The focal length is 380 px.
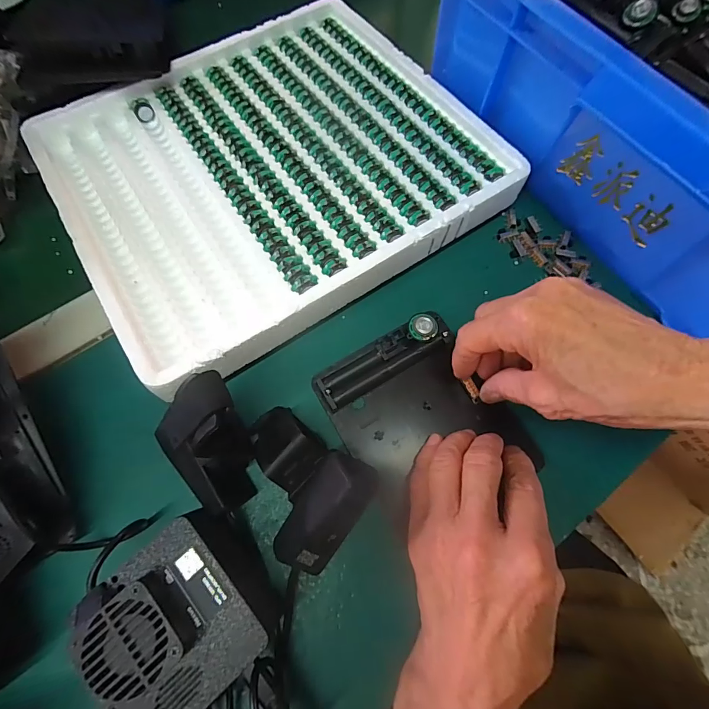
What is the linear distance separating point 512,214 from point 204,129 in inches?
10.79

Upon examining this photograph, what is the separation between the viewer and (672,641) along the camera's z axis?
0.321 m

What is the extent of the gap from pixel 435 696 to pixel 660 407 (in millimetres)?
178

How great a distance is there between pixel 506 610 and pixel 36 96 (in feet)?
1.733

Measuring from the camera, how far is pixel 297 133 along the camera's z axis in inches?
12.22

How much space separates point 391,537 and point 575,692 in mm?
171

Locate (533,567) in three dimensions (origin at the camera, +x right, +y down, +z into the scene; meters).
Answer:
(0.080, 0.095, 0.175)

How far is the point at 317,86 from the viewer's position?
0.332 meters

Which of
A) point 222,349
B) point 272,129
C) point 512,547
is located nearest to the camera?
point 512,547

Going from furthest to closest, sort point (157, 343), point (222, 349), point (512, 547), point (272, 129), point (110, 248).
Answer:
1. point (272, 129)
2. point (110, 248)
3. point (157, 343)
4. point (222, 349)
5. point (512, 547)

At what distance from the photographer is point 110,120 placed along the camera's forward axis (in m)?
0.323

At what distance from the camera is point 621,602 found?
345 mm

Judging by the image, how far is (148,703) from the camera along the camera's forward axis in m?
0.172

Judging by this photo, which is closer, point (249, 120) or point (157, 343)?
point (157, 343)

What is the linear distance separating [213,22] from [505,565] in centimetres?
57.1

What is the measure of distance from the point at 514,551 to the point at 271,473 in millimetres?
135

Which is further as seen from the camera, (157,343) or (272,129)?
(272,129)

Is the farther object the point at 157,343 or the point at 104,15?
the point at 104,15

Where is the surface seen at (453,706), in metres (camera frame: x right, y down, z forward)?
(0.048, 0.171, 0.191)

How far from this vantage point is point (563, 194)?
306 mm

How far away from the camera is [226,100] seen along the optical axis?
0.325 metres

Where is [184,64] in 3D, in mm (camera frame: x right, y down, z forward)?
(-158, -270, 335)

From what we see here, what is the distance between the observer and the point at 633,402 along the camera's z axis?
0.166m
